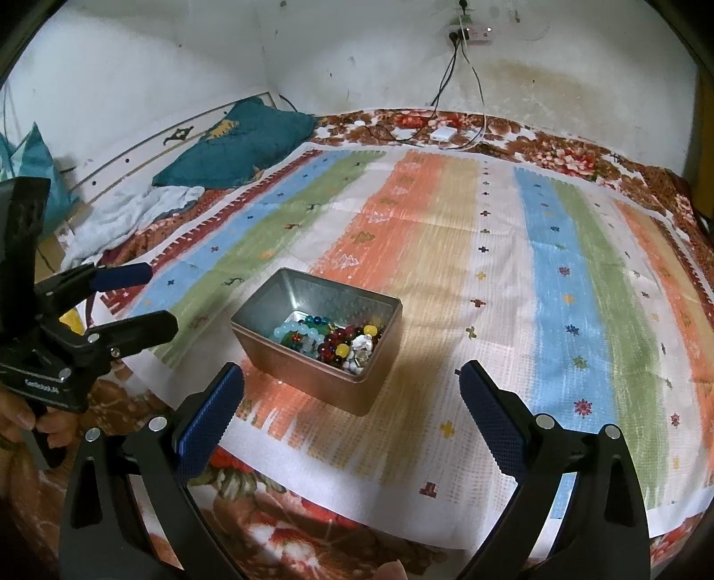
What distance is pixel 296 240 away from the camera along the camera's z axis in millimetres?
457

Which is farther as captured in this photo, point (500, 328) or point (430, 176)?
point (430, 176)

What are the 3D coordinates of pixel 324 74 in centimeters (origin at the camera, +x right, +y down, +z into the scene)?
(-14.8, -102.4, 98.2)

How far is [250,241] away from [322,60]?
1.081m

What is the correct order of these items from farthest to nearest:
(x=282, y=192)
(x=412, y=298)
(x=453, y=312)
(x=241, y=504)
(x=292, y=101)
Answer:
(x=292, y=101) > (x=282, y=192) > (x=412, y=298) > (x=453, y=312) > (x=241, y=504)

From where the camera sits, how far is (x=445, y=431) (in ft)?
0.665

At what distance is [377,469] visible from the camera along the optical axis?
0.622ft

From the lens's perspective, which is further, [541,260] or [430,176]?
[430,176]

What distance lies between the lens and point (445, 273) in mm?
364

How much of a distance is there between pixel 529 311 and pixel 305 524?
33.2 cm

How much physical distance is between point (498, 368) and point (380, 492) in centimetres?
16.4

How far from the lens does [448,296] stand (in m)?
0.331

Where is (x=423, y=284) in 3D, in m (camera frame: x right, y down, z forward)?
(0.089, -0.011, 0.353)

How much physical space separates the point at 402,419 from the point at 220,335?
23.5 centimetres

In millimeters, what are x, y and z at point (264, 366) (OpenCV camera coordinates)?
(-94, 77, 264)

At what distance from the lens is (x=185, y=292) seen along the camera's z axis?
38.4 cm

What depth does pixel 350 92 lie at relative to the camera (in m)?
1.014

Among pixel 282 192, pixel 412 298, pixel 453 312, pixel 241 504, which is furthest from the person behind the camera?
pixel 282 192

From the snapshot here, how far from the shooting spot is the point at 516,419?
0.068 m

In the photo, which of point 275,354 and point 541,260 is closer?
point 275,354

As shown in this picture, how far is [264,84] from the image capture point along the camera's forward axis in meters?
1.040

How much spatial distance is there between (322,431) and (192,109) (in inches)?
47.54

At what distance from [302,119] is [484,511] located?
124.3 cm
